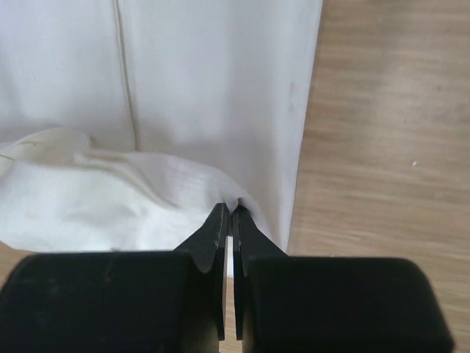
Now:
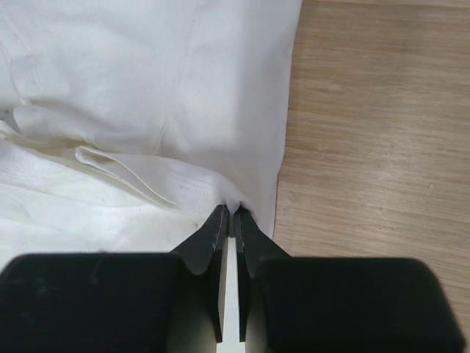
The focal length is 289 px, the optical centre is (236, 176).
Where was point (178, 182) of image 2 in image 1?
moved
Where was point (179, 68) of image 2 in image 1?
out of view
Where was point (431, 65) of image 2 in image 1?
out of view
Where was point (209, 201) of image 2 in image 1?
moved
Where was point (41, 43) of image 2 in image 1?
out of view
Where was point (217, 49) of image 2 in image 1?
out of view
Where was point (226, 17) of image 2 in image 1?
out of view
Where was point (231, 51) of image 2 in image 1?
out of view
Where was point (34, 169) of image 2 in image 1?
out of view
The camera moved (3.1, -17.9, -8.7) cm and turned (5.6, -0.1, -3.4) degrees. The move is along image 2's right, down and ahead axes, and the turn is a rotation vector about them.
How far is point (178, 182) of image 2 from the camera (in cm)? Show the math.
Same point in image 1: it moved, so can't triangulate
Depth ≈ 17.0 cm
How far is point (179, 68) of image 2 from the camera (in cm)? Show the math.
Same point in image 1: out of view, so can't triangulate
Depth ≈ 16.7 cm
